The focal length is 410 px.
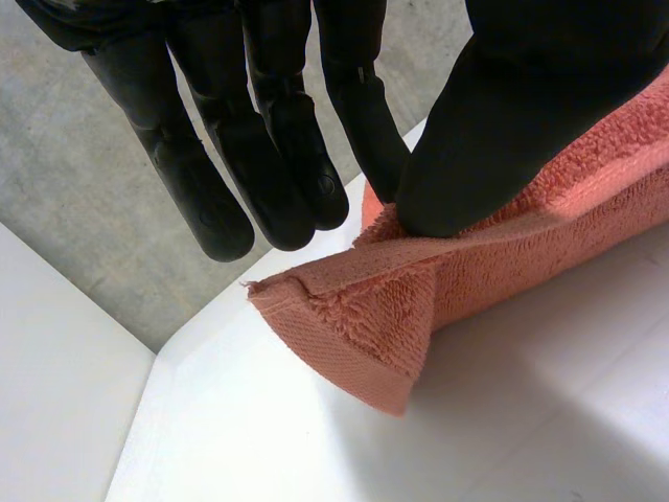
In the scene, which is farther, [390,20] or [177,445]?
[390,20]

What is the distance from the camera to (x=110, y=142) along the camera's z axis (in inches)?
22.82

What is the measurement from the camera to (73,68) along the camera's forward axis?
21.57 inches

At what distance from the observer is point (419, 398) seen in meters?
0.204

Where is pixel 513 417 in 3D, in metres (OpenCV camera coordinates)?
(0.072, 0.066, 0.165)

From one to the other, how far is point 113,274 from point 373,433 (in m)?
0.553

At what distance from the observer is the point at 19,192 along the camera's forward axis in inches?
22.35

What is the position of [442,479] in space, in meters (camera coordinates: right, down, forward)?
(0.043, 0.090, 0.163)

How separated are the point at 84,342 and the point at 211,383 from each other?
0.773ft

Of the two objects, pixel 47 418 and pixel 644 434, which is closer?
pixel 644 434

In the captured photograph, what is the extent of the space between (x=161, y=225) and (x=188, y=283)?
101 mm

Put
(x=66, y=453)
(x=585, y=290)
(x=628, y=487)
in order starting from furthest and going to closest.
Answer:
(x=66, y=453), (x=585, y=290), (x=628, y=487)

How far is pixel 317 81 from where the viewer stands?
0.625 m

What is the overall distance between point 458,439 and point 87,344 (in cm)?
51.1

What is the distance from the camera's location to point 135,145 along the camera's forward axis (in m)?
0.588

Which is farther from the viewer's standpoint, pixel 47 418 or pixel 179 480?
pixel 47 418

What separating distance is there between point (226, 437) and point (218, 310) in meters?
0.303

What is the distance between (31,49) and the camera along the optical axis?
20.93 inches

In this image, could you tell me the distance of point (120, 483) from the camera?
36.6 cm

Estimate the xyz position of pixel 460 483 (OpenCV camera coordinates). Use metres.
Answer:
(0.048, 0.089, 0.157)

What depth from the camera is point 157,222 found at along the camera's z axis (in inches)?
24.42

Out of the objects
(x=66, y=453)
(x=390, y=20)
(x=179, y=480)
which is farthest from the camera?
(x=390, y=20)

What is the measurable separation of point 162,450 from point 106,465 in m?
0.083
